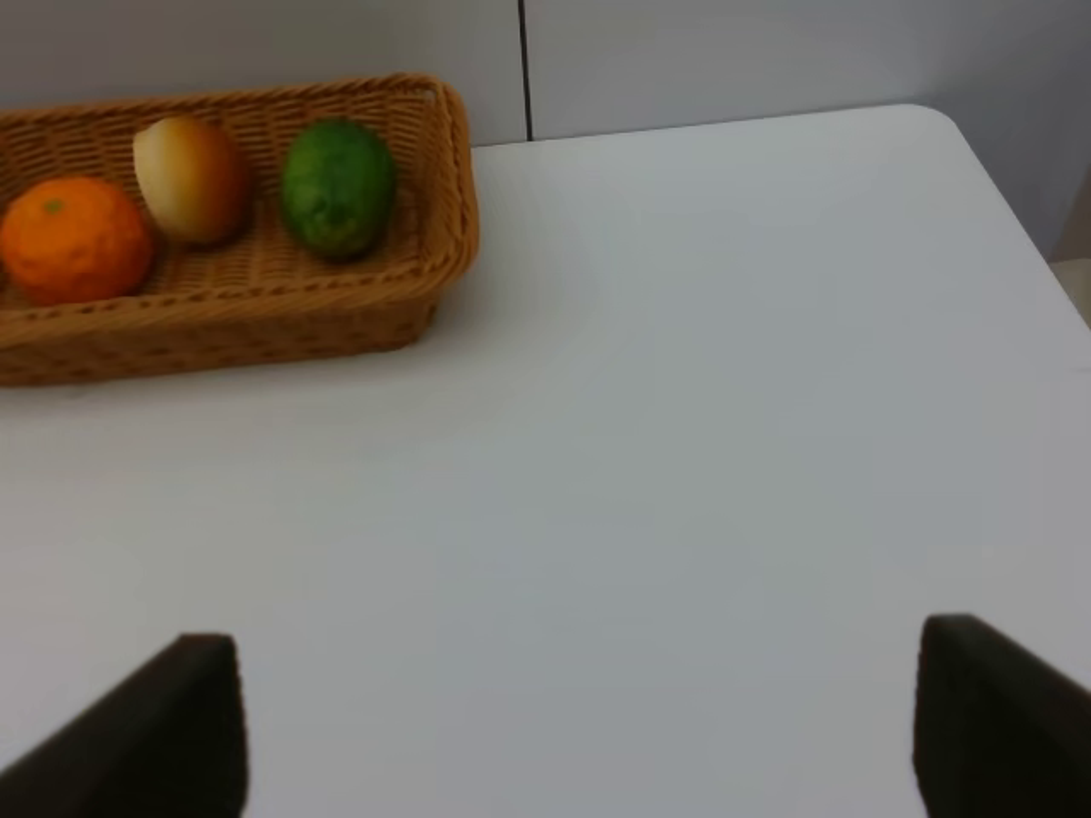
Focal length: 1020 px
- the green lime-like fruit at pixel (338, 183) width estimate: 5 cm
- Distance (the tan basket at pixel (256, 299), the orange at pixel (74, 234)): 10 cm
